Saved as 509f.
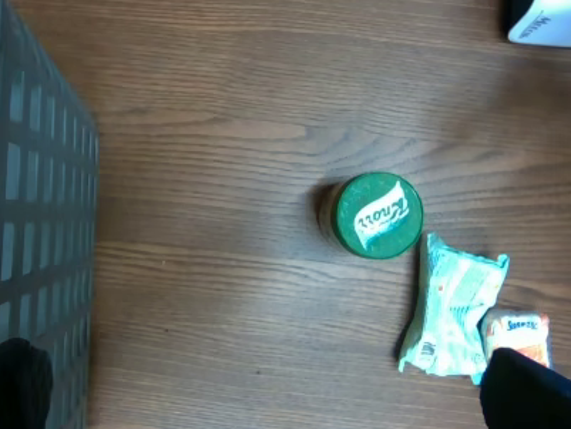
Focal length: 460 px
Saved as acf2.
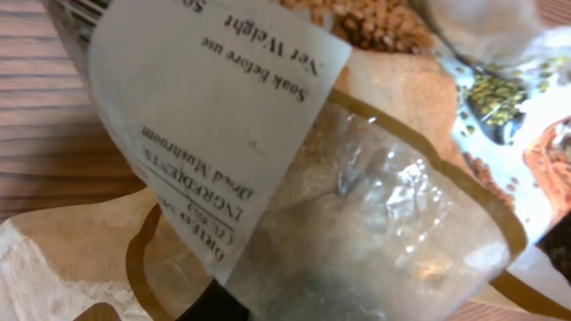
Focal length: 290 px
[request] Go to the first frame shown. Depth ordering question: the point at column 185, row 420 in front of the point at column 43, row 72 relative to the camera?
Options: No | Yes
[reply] No
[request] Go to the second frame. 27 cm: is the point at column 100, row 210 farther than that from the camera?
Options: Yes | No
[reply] No
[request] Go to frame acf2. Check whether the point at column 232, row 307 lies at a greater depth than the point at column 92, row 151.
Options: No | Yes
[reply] No
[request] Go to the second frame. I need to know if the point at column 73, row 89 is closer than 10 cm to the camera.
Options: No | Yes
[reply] No
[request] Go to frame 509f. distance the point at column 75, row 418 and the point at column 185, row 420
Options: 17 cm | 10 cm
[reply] 10 cm
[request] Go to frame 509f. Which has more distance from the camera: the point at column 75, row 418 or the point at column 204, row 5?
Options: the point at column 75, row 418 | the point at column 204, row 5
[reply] the point at column 204, row 5
